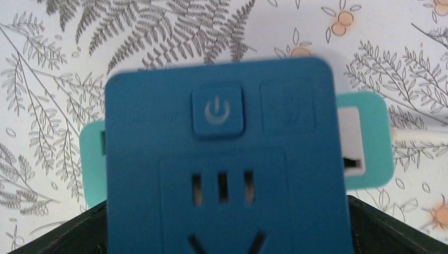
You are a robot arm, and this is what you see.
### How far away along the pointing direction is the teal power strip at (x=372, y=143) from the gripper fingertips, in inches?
1.1 in or so.

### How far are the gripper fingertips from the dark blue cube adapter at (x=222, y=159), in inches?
Approximately 1.9 in.

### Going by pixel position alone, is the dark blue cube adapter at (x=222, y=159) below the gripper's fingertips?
No.

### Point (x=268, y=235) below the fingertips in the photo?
Yes.

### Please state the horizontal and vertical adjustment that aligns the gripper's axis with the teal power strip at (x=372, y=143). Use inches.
2.8 in to the right and 0.7 in up to line up with the teal power strip at (x=372, y=143).

